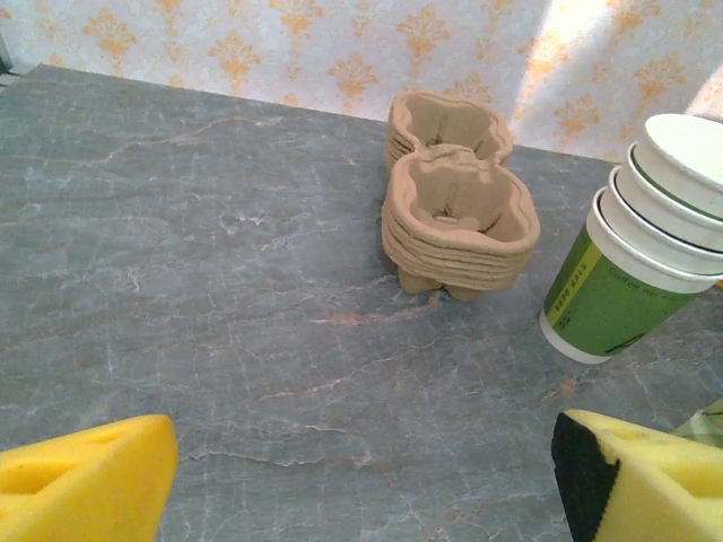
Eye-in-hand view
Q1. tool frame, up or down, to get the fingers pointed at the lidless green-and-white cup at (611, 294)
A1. Down.

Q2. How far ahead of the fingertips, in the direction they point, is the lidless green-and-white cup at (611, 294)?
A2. Approx. 17.6 cm.

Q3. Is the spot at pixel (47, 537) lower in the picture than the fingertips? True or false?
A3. True.

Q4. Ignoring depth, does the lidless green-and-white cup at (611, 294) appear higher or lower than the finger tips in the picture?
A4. Higher.

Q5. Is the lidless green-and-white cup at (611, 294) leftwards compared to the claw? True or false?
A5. False.

